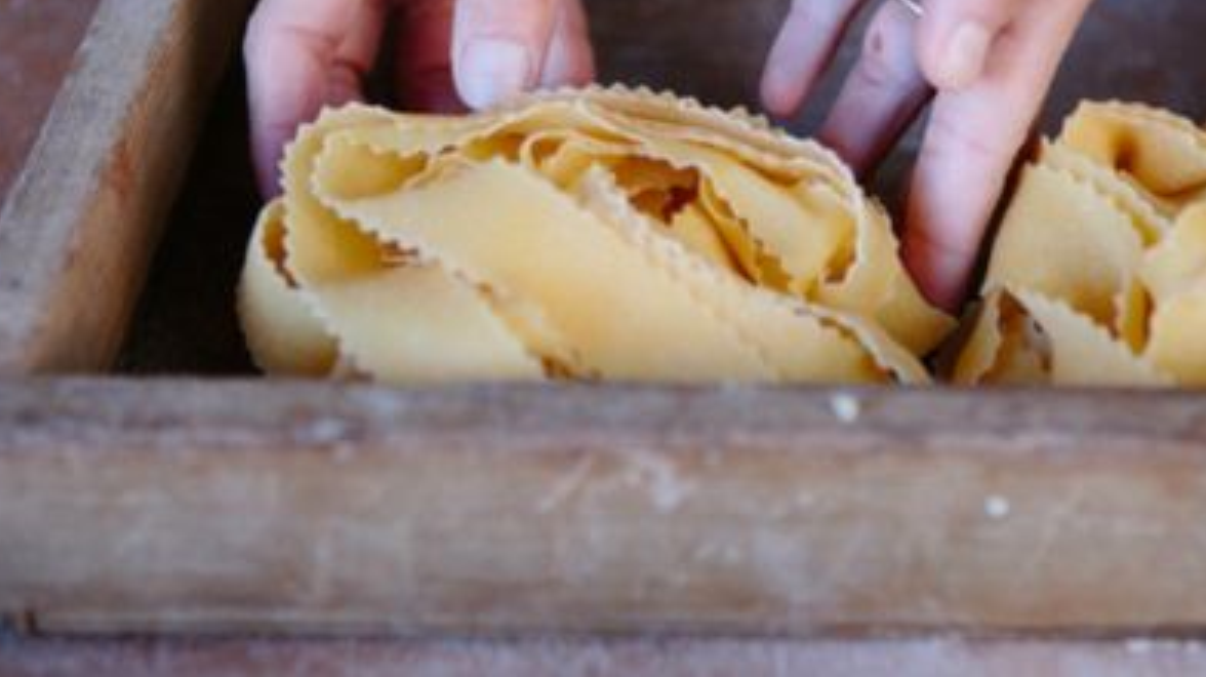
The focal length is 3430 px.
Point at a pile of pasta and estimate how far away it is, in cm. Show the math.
Pixel: (576, 250)
Edge pixels: (256, 238), (902, 269)
Span in pixels = √((902 − 256)² + (269 − 238)²) = 647 px
Real span ≈ 13.0 cm
Distance from the camera = focal length × real span / span in pixels = 3430 × 13.0 / 647 = 68.9 cm
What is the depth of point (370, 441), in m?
0.624
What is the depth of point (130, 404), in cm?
62.8
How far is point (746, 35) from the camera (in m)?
0.865
